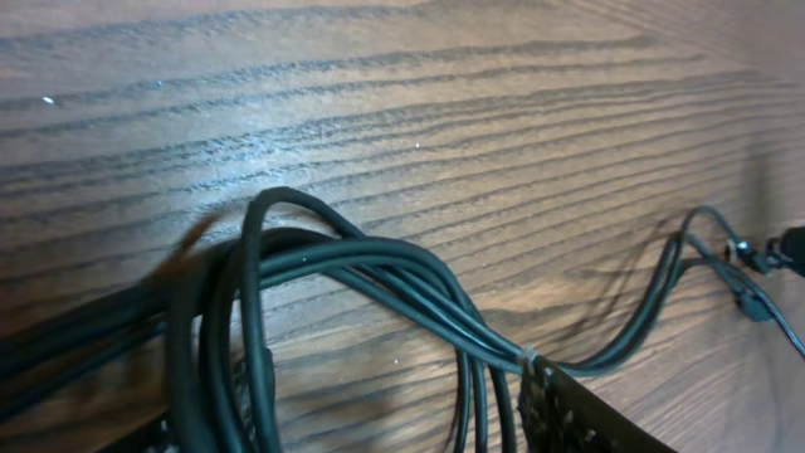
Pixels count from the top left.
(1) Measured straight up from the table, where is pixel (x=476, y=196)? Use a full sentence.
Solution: Pixel (x=476, y=196) is 0.0 centimeters above the table.
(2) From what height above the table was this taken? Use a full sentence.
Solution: The lens's height over the table is 11.1 centimeters.
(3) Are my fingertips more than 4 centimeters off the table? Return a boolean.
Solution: False.
